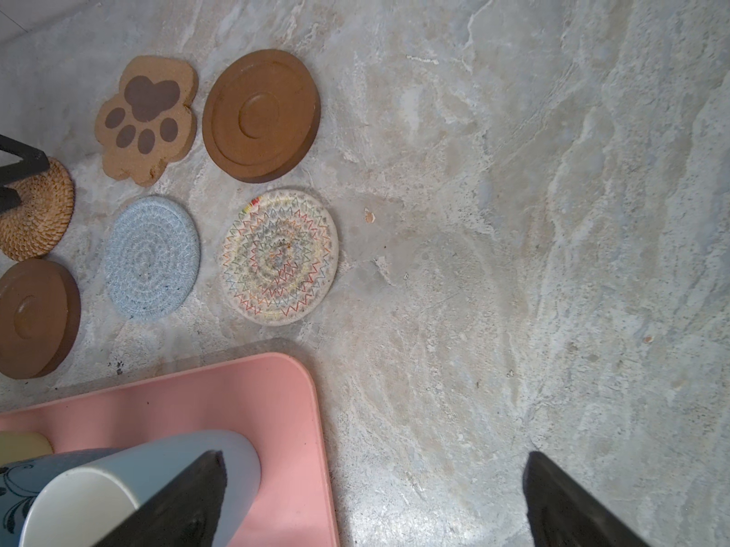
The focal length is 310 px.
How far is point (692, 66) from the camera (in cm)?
20.5
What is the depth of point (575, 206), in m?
0.211
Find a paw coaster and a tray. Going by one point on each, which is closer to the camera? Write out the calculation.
Paw coaster: at (146, 122), depth ~ 30.1 cm
Tray: at (250, 395), depth ~ 24.7 cm
Comparison: 24.7 < 30.1
Closer to the camera: tray
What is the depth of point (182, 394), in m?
0.262
